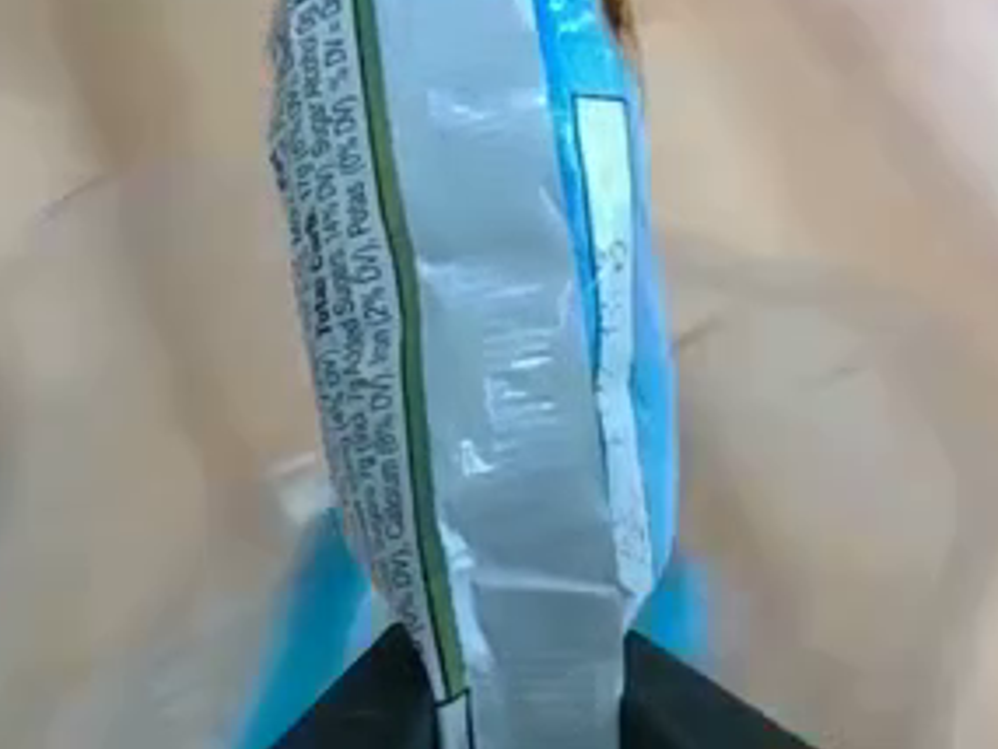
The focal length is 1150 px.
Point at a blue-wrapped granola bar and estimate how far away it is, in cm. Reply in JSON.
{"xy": [481, 281], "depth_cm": 8.9}
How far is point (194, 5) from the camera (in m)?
0.366
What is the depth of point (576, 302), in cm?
8.9
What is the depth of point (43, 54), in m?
0.365
